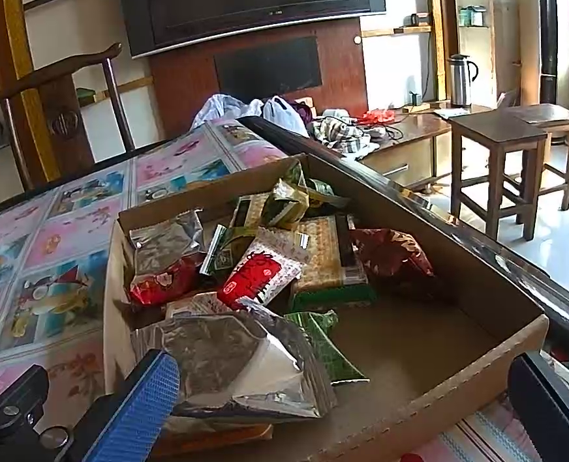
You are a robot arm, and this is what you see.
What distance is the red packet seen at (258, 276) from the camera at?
0.226 m
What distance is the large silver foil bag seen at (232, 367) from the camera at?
0.162 m
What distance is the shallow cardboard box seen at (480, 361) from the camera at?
0.144 m
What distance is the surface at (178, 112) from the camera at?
1.674 m
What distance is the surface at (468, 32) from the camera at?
2.071 m
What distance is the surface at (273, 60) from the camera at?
1.763 m
